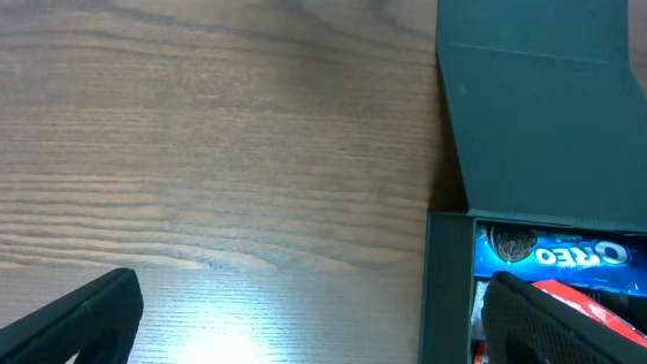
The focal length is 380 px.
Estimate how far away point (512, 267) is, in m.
0.298
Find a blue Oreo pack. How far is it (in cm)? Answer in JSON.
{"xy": [591, 264], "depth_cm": 30.4}
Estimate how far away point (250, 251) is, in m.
0.332
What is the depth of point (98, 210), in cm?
32.8
